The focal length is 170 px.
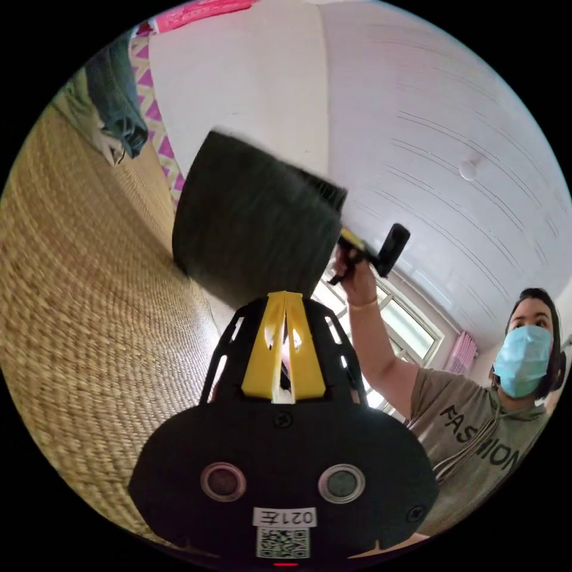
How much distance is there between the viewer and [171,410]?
17.9 cm

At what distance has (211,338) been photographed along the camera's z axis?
58.3 centimetres
